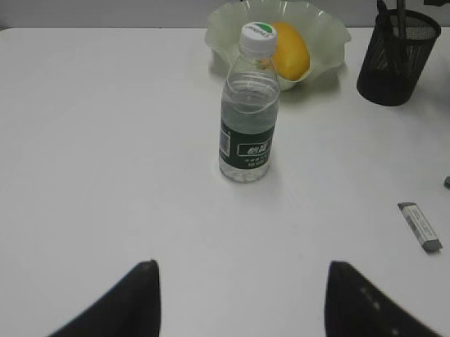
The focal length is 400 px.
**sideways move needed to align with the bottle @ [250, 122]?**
13 mm to the right

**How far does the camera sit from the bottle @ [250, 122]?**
394 mm

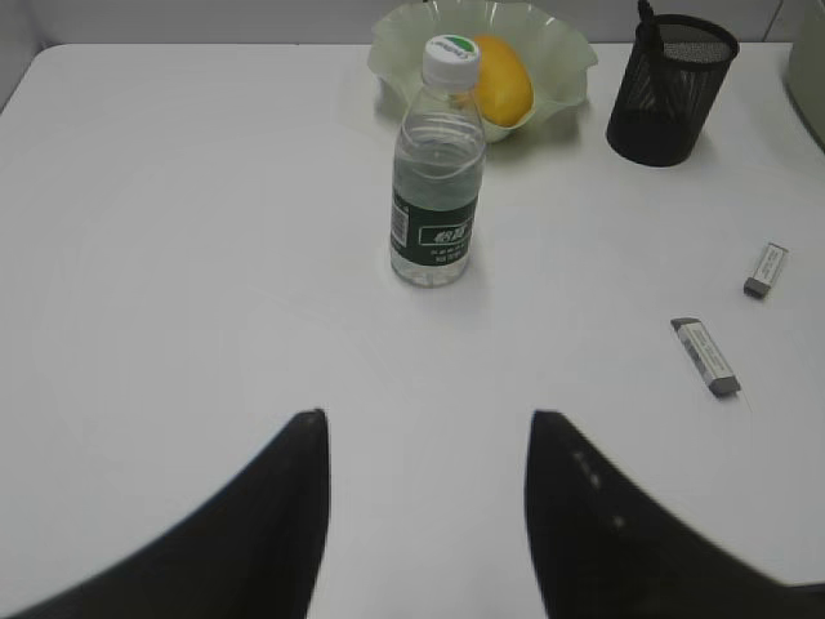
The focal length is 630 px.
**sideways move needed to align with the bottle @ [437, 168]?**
11 mm to the right

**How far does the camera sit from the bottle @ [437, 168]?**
384 mm

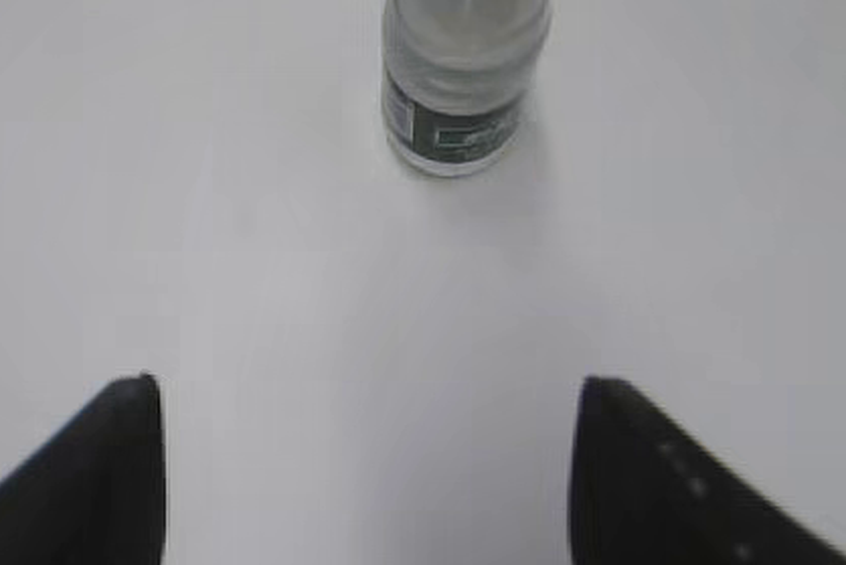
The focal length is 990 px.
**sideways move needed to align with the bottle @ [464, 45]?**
36 mm to the right

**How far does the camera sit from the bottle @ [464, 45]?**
327 mm

